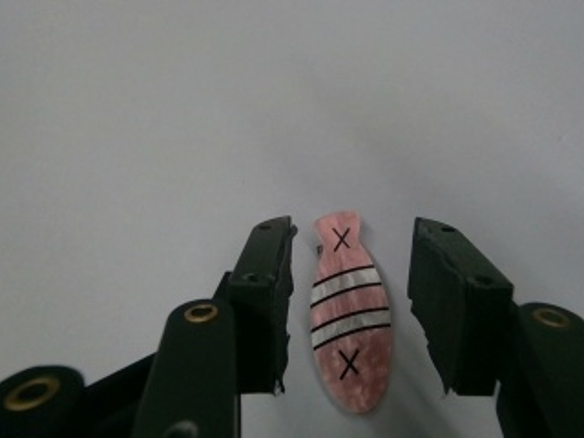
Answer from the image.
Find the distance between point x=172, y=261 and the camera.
~0.132 m
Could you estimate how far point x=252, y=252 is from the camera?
~0.084 m
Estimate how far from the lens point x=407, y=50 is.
~0.157 m
